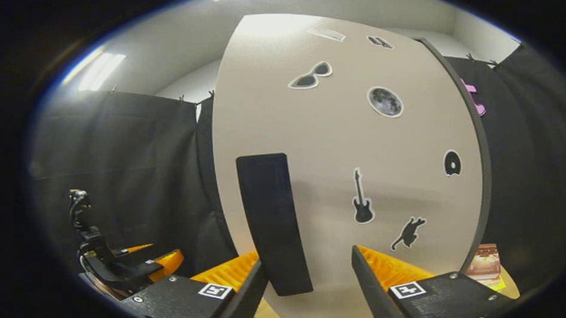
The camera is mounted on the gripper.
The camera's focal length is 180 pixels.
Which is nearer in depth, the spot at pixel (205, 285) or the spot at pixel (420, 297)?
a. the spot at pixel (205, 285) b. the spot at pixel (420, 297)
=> b
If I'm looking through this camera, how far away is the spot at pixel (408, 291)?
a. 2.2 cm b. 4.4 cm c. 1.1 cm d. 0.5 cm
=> b
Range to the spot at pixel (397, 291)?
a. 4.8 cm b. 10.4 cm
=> a
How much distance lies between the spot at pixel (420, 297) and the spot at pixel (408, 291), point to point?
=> 0.9 cm
